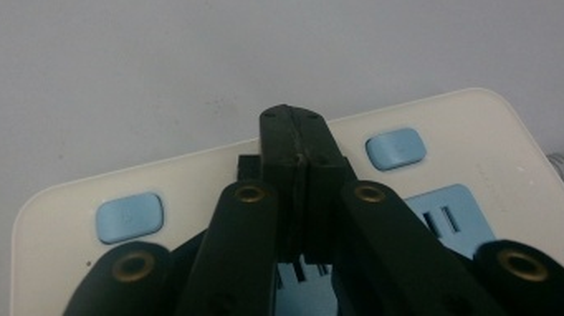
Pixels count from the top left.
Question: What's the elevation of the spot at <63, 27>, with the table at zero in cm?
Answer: It's 0.0 centimeters up.

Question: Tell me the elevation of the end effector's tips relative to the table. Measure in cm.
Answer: The tips are 3.2 centimeters up.

